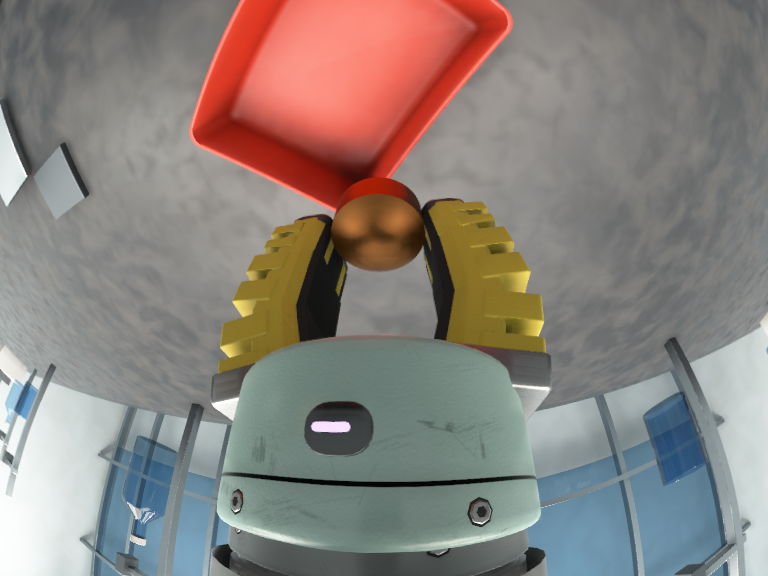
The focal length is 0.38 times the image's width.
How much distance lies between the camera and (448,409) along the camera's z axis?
0.039 m

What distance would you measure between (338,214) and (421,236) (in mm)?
32

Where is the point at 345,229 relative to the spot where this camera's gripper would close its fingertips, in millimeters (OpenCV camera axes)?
(-13, -7, -13)

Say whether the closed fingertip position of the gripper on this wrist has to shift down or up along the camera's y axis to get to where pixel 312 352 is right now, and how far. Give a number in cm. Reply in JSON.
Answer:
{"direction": "down", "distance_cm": 2.4}

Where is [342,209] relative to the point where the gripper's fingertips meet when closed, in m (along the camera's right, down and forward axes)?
(-0.014, -0.014, -0.015)

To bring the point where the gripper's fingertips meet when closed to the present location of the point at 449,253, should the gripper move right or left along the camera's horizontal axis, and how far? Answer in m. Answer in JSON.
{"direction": "right", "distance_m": 0.021}

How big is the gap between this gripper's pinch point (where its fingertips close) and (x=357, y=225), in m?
0.020

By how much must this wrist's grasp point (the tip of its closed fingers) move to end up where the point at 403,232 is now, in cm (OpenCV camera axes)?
(0.8, -0.6, -1.4)

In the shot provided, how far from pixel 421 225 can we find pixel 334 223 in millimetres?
32

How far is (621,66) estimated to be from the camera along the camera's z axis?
12.7 cm

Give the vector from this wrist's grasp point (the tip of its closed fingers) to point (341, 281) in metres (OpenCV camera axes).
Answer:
(-0.017, 0.011, 0.006)

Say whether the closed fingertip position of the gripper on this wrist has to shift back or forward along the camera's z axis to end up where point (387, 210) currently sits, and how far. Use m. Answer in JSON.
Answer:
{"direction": "back", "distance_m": 0.018}

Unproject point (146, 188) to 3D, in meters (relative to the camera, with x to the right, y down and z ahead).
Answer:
(-0.221, -0.093, 0.201)

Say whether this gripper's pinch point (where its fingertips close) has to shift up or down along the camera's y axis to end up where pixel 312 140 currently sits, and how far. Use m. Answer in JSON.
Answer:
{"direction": "up", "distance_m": 0.090}

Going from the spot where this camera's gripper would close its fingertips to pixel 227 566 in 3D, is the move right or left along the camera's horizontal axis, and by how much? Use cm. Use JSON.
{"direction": "left", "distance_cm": 3.5}

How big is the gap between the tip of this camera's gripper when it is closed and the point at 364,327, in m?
0.227

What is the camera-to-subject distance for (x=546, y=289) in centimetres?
29.4

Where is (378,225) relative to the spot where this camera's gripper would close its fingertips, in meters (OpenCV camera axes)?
(-0.001, -0.008, -0.018)

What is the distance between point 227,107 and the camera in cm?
15.6

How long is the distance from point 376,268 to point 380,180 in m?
0.034
